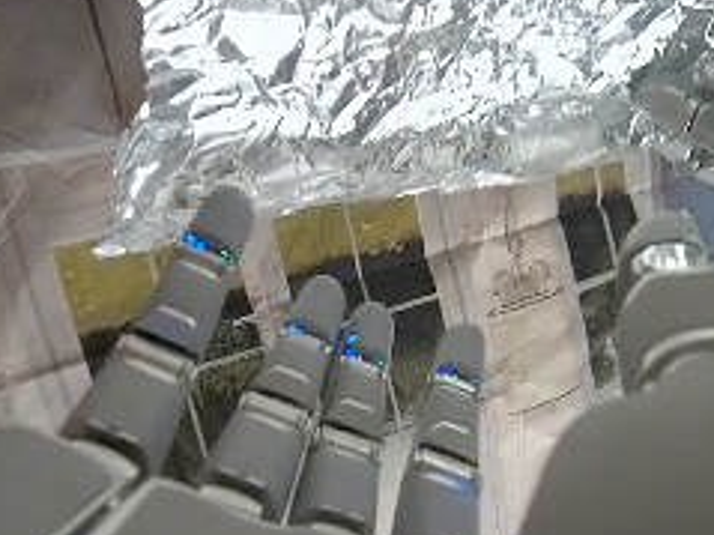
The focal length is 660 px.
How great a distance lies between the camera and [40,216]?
1.846ft

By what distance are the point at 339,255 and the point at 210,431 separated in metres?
0.199

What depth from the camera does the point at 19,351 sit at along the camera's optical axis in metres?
0.552

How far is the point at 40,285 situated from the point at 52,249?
1.15 inches

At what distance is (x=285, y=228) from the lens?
2.129ft

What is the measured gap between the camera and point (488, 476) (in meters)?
0.702

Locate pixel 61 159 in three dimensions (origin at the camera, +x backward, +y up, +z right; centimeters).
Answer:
(-56.9, 7.7, -24.2)

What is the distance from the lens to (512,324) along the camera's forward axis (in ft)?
2.368

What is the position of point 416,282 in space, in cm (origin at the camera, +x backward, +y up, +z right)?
(-67.8, -1.7, 6.1)

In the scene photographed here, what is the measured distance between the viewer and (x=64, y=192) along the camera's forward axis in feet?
1.868

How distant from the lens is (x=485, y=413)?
70.0 centimetres

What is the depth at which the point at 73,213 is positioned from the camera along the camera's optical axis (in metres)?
0.571

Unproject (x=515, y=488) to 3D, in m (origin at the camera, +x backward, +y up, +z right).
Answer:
(-0.718, -0.232, 0.179)

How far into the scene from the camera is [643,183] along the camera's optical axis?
84.3 centimetres
